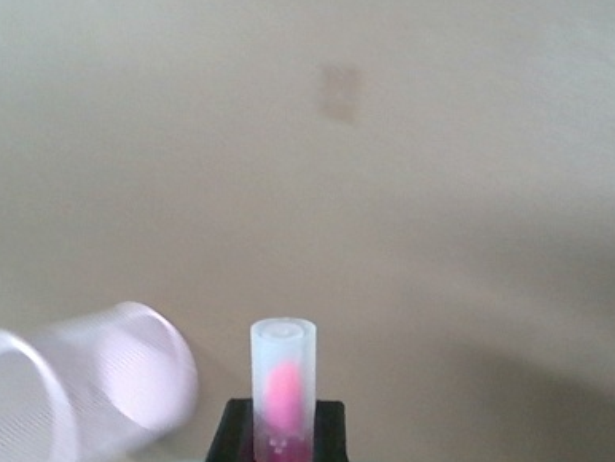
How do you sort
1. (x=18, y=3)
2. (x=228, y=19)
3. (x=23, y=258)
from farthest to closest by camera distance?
(x=23, y=258) > (x=18, y=3) > (x=228, y=19)

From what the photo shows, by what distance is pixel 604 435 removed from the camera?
10.75 inches

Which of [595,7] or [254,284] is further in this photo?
[254,284]

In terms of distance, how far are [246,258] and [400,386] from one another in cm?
11.3

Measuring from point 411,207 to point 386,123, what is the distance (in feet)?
0.14

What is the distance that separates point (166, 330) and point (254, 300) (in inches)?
2.87

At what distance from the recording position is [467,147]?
0.937 feet

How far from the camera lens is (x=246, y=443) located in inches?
5.74

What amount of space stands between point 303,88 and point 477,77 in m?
0.09

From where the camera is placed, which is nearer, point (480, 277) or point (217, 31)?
point (480, 277)

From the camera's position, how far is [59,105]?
16.84 inches

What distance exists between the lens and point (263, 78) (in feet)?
1.11

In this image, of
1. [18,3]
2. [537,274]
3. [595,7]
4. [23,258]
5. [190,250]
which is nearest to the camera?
[595,7]

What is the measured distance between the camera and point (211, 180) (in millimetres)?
367

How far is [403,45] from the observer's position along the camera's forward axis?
294 millimetres

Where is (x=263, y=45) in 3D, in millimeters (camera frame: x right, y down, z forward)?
(-24, -102, 335)

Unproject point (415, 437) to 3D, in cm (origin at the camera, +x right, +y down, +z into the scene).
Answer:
(5.6, 10.6, 32.2)

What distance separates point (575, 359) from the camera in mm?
275

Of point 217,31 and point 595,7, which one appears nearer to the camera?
point 595,7

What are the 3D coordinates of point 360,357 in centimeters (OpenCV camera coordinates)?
(2.9, 6.7, 33.2)

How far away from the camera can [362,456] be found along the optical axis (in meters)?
0.34

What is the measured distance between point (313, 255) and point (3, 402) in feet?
0.63

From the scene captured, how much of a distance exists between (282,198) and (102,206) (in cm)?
14.6
